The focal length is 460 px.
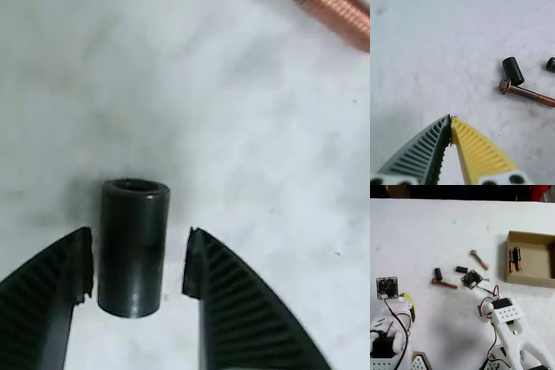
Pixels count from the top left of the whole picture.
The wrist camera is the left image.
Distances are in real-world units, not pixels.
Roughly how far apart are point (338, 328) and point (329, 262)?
2.1 centimetres

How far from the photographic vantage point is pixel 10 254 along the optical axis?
0.118 m

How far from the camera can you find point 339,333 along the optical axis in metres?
0.139

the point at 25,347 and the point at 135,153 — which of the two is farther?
the point at 135,153

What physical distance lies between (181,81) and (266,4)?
2.8cm

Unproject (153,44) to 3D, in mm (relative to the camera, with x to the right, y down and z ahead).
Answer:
(-8, -35, 115)

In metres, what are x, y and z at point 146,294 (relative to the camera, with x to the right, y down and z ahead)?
(-0.010, 0.028, 0.119)

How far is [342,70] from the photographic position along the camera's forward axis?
0.409 ft

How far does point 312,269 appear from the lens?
134 mm

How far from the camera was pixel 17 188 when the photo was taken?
0.116 metres

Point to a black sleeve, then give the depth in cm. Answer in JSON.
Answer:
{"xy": [135, 249], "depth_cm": 11.4}

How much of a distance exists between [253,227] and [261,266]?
0.039 feet

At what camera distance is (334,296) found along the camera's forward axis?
0.137 metres

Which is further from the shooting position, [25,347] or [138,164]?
[138,164]

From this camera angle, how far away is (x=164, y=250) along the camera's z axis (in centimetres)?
12.1

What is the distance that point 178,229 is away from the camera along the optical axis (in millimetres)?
125

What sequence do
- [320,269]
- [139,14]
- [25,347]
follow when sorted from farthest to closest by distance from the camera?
[320,269]
[139,14]
[25,347]

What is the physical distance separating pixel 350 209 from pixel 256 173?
0.095 feet
